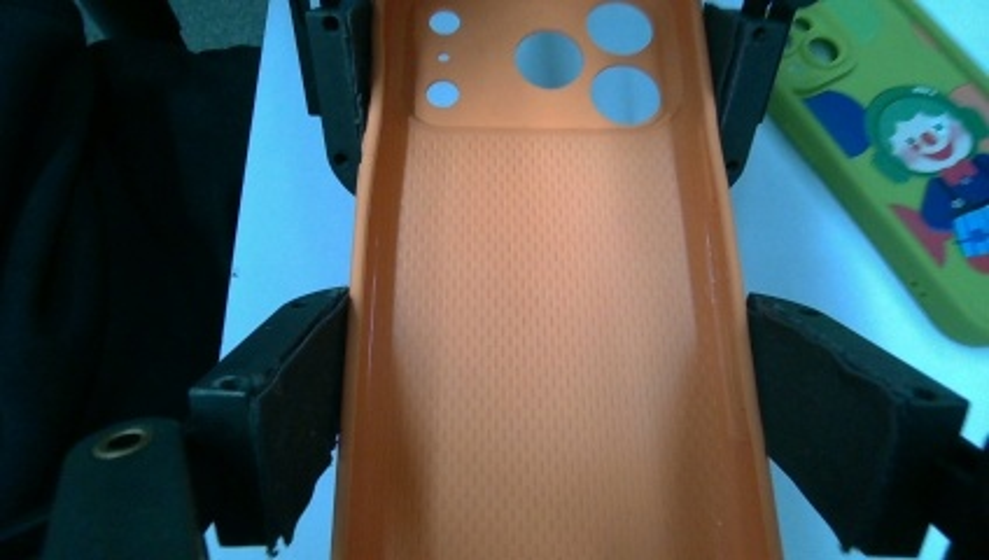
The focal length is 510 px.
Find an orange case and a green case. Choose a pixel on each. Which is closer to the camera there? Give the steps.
Orange case: at (551, 437), depth ≈ 8.4 cm
Green case: at (880, 94), depth ≈ 19.5 cm
Depths: 8.4 < 19.5
Closer: orange case
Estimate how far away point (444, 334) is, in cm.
8.9
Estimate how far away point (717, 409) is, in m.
0.09
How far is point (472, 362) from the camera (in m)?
0.09
